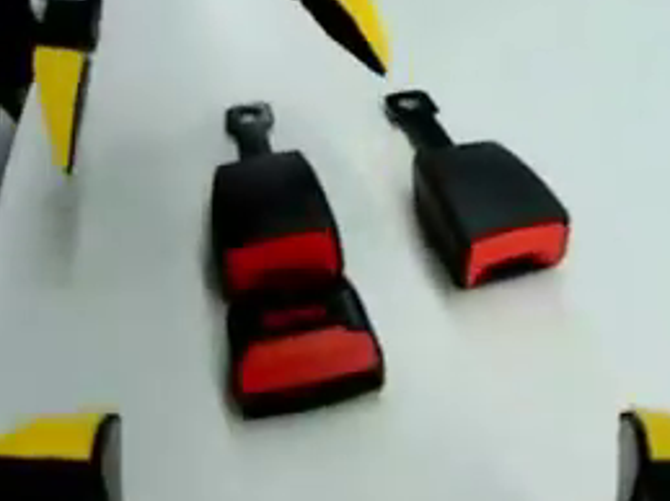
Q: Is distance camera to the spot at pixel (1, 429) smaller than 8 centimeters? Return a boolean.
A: False
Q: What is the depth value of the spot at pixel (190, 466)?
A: 17.2 centimeters.
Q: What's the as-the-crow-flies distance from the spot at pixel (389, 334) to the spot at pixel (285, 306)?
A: 4.7 centimeters.
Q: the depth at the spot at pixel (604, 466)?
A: 15.9 centimeters.
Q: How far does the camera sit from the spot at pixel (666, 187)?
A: 25.3 centimeters.
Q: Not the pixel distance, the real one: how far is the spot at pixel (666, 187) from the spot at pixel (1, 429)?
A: 33.2 centimeters.
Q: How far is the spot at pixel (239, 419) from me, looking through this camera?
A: 18.5 centimeters.
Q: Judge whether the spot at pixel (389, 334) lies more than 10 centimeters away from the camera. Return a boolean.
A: True
